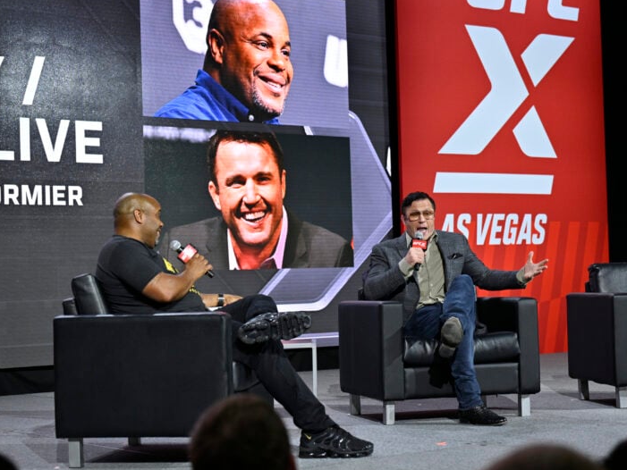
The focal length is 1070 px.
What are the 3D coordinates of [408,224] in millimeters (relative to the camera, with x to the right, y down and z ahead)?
(486, -53, 5486)

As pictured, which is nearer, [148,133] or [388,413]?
[388,413]

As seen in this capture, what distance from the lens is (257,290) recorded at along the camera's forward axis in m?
7.71

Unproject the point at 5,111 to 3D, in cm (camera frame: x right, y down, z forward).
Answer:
(-193, -78, 681)

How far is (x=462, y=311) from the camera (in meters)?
5.11

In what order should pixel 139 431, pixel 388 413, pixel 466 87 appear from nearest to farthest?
pixel 139 431 < pixel 388 413 < pixel 466 87

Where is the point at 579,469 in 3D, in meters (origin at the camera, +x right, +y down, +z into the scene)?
(0.21, 0.19, 0.86)

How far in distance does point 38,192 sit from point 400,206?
2926mm

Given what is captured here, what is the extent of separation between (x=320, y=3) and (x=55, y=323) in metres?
4.47

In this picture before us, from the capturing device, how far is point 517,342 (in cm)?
530

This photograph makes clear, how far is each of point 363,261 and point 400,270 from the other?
9.57 ft

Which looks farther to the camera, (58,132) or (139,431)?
(58,132)

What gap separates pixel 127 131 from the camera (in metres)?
7.24

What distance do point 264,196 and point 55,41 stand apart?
1.77 m

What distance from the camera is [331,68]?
8069 millimetres

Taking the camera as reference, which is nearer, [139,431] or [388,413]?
[139,431]

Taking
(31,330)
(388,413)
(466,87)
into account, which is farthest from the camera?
(466,87)

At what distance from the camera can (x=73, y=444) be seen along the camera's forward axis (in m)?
4.19

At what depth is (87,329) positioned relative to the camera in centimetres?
422

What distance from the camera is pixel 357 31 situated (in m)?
8.24

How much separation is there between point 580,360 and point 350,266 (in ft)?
8.34

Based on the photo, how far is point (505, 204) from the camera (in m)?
8.95

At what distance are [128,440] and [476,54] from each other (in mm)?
5200
